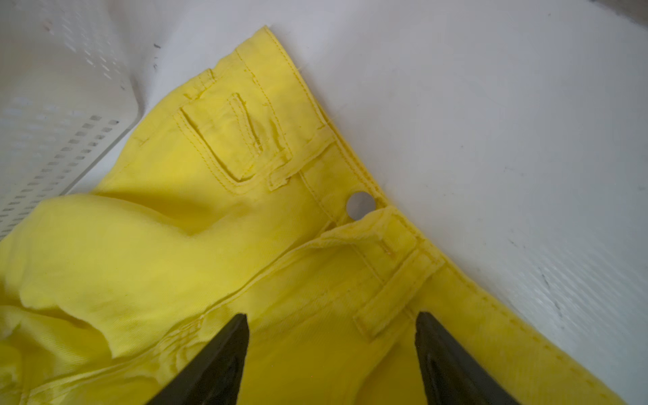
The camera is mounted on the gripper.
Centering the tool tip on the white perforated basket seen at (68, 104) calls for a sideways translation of 19.9 cm left.
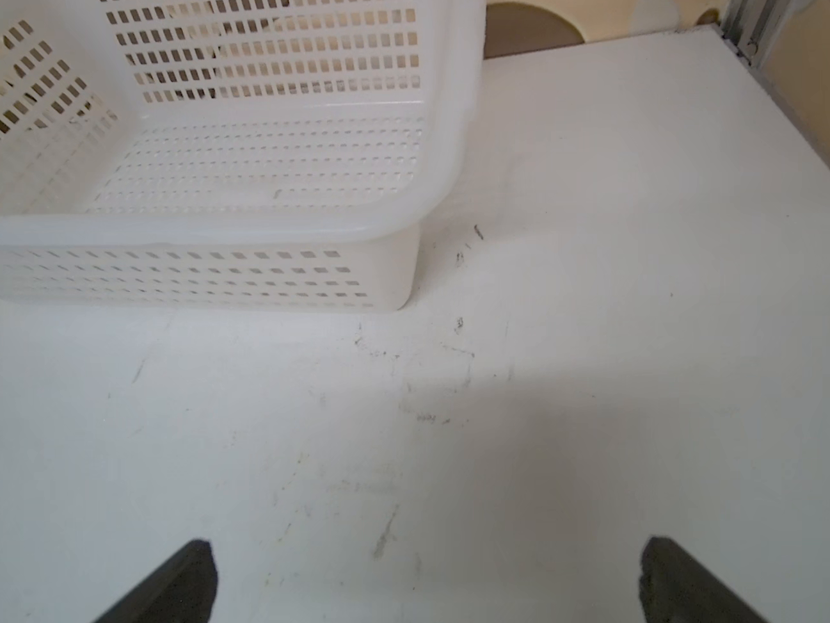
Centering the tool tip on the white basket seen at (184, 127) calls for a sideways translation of 22.2 cm left.
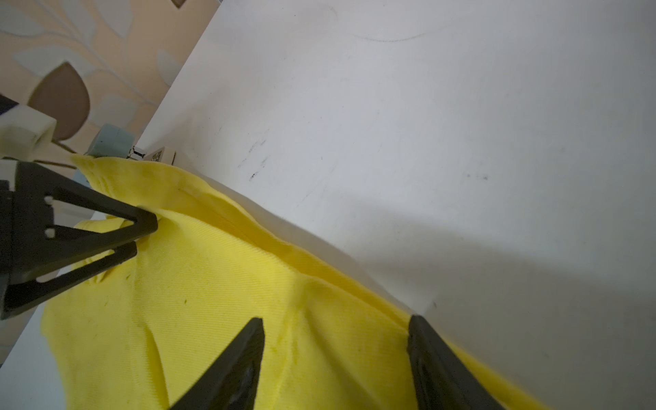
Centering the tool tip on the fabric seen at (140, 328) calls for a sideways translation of 15.8 cm left.
